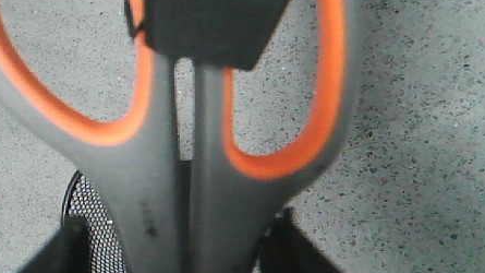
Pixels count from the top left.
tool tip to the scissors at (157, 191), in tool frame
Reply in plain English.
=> Move the gripper 0.4 cm to the left, 2.3 cm up and 1.2 cm back.
